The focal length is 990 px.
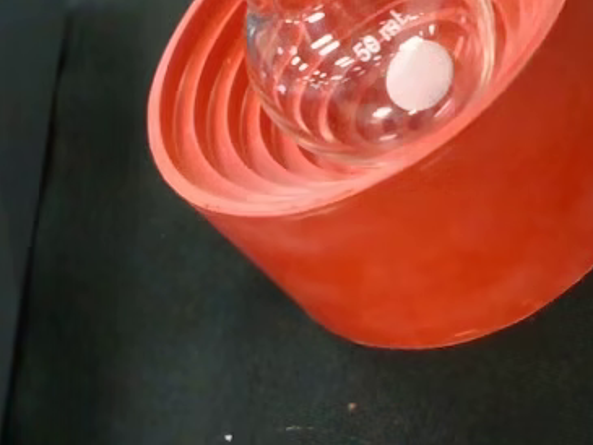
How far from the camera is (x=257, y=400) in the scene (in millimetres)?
210

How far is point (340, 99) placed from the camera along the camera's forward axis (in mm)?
181

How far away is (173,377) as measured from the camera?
22.8 cm

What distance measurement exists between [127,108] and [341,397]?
0.466ft

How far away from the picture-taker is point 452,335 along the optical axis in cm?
18.8

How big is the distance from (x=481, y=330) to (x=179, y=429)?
72 mm

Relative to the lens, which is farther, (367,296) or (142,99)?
(142,99)

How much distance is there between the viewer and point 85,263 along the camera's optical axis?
0.891 feet

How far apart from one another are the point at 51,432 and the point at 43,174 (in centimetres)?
9.7

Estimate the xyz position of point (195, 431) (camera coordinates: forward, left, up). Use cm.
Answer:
(21.5, 2.1, -4.5)

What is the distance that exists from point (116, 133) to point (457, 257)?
6.18 inches

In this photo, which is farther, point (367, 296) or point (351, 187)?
point (367, 296)

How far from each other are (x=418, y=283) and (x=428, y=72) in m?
0.04

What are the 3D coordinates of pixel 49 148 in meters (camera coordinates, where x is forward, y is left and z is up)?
(0.317, 0.077, 0.023)

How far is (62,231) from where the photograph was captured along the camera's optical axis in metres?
0.29

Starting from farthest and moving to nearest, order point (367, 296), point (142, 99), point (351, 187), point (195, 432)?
point (142, 99) > point (195, 432) > point (367, 296) > point (351, 187)

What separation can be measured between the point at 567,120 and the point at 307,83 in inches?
1.87

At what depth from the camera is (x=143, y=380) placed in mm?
233

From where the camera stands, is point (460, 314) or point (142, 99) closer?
point (460, 314)

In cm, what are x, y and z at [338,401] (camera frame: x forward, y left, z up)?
(19.8, -0.8, -3.6)

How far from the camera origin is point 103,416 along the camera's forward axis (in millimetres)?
233

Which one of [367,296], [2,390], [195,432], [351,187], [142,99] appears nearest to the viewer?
[351,187]

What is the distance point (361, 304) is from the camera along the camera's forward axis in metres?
0.18
